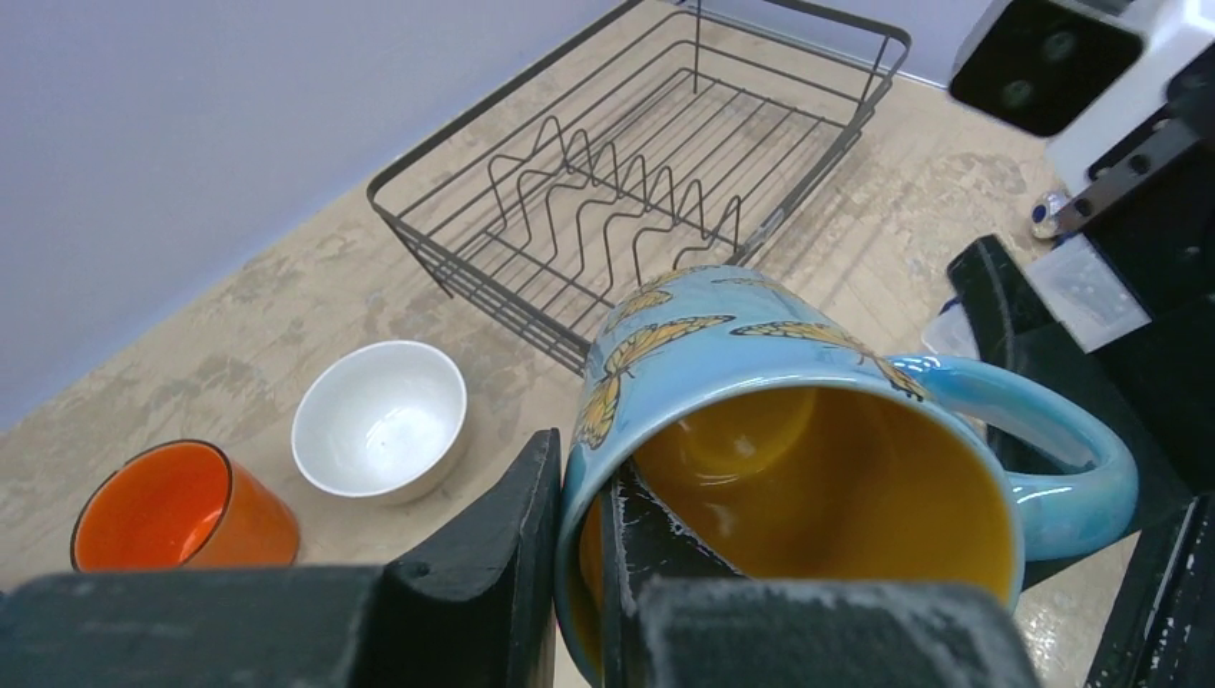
[request] To make the handle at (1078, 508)'s bounding box enclose the mug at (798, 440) as well, do you extend it on the left or right side? Return JSON.
[reply] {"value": "left"}
[request] Which way would you flick the handle, right or left from the camera's view, to widen its gap to the mug? Return JSON.
[reply] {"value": "right"}
